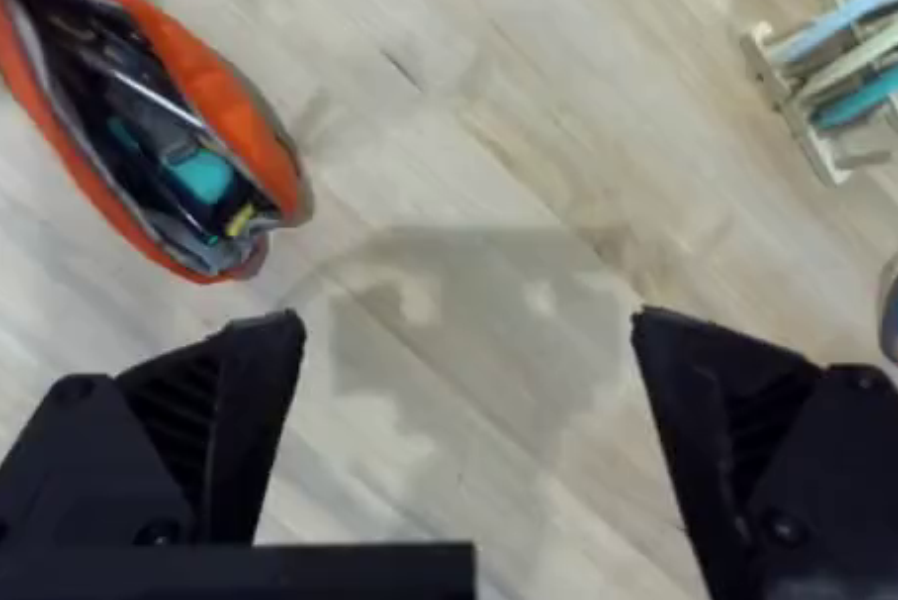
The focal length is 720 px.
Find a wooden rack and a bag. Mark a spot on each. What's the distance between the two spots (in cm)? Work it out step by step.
Wooden rack: pixel (798, 117), depth ≈ 50.4 cm
Bag: pixel (58, 113), depth ≈ 36.7 cm
Gap in the image plane ≈ 43.9 cm
Depth gap = 50.4 − 36.7 = 13.7 cm
Total distance = √(gap in the image plane² + depth gap²) = √(43.9² + 13.7²) = 46.0 cm
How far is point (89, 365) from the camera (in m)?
0.469
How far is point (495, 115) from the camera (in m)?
0.490
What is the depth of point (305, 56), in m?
0.471
